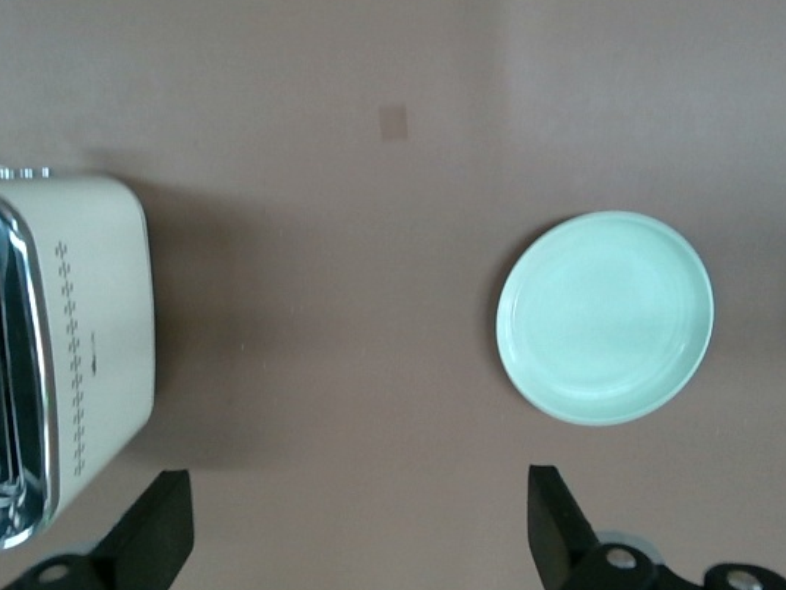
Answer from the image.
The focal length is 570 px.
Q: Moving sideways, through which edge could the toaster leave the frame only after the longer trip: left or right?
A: right
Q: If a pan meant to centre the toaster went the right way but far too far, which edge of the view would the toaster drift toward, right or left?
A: right
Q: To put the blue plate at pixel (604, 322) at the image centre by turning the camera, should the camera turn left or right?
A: right
